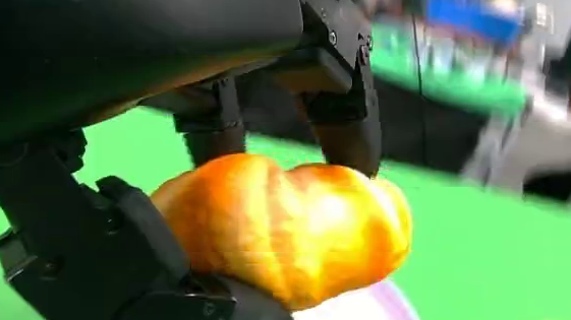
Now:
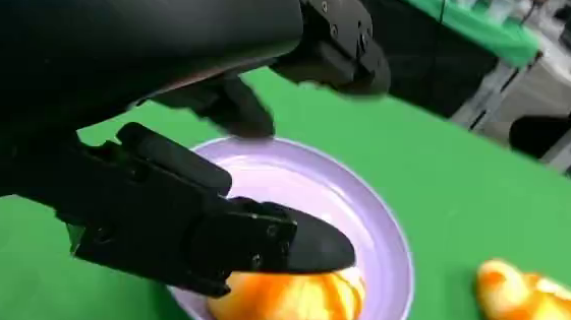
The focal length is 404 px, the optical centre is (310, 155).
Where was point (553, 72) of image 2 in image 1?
[549, 118]
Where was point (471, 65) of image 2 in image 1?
[462, 125]
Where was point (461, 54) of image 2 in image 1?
[450, 117]
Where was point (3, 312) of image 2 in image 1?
out of view
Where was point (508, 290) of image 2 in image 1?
out of view
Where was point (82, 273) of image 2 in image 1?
out of view
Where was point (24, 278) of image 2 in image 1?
out of view
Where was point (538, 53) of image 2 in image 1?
[528, 101]
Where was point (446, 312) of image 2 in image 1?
out of view
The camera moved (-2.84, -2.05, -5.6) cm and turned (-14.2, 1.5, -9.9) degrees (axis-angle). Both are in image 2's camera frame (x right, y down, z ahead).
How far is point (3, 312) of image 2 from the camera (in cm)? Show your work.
Same point in image 1: out of view, so can't triangulate
Estimated depth: about 20.3 cm
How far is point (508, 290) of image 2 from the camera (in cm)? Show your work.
Same point in image 1: out of view, so can't triangulate
Estimated depth: about 32.3 cm
